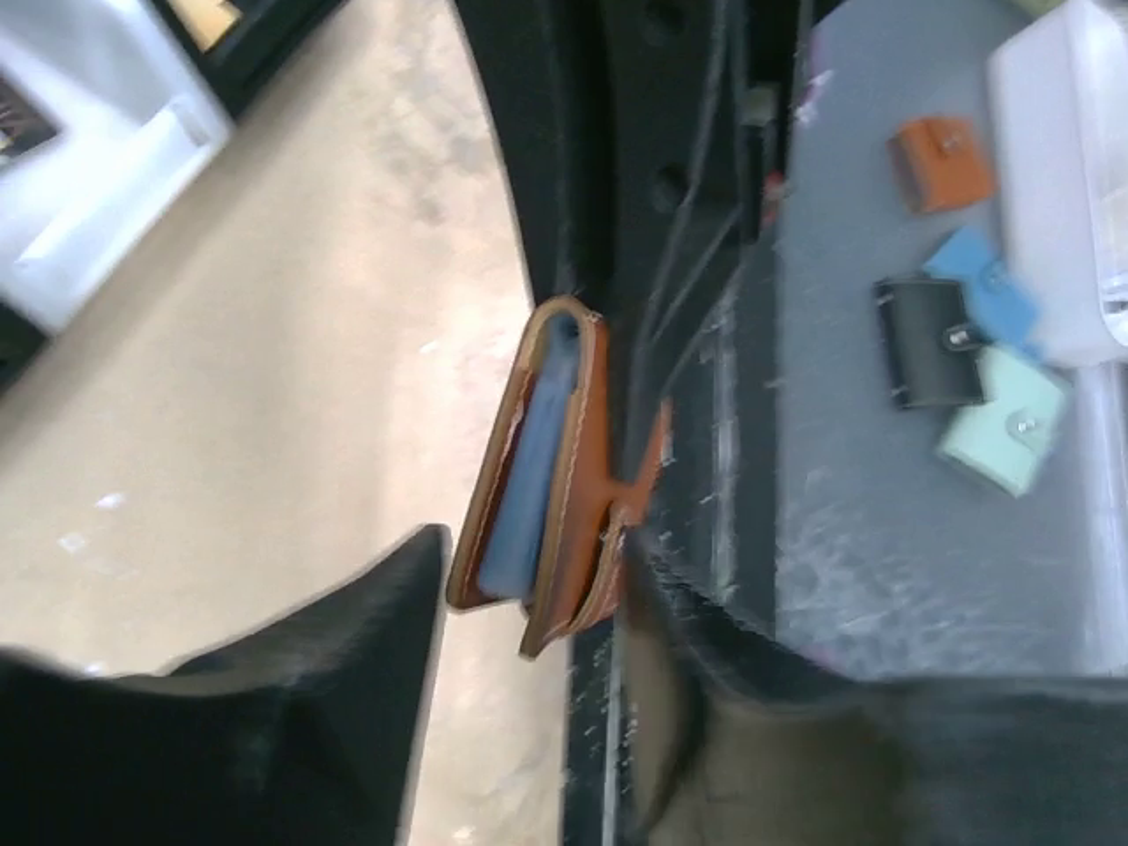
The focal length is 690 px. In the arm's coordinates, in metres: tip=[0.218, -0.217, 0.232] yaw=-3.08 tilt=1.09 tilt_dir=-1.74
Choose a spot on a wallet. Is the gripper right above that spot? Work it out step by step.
Wallet: pixel (550, 512)
Where the gripper would land: (534, 544)
Offset right in the picture ≈ 0.002 m
Offset up in the picture ≈ 0.007 m
Picture right, in the arm's axes = (cos(yaw), sin(yaw)) = (cos(-3.08), sin(-3.08)) = (-0.998, -0.062)
Picture up, in the arm's axes = (-sin(yaw), cos(yaw)) = (0.062, -0.998)
Move = offset right * picture right + offset up * picture up = 0.002 * (-0.998, -0.062) + 0.007 * (0.062, -0.998) = (-0.002, -0.007) m
Target = tip + move = (0.218, -0.217) + (-0.002, -0.007) = (0.216, -0.224) m
Length of the move = sqrt((-0.002)^2 + (-0.007)^2) = 0.007 m
Lined up (within 0.02 m)? 0.007 < 0.02, so yes
